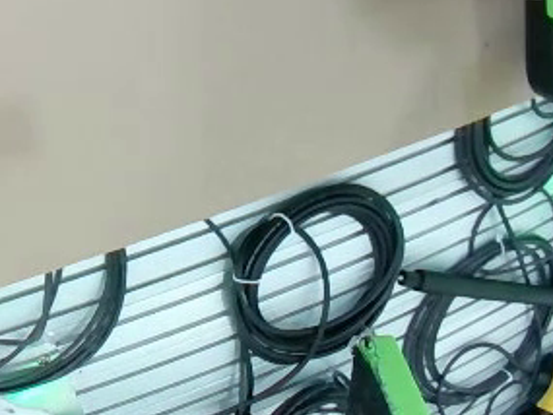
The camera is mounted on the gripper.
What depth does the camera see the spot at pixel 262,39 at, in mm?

392 mm

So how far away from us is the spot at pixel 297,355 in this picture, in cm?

67.7 cm

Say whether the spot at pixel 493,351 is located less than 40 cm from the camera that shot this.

nope

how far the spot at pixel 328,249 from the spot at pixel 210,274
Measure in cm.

11.8 cm

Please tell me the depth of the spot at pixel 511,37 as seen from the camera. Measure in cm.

47.2 cm

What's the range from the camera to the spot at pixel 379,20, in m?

0.421 m

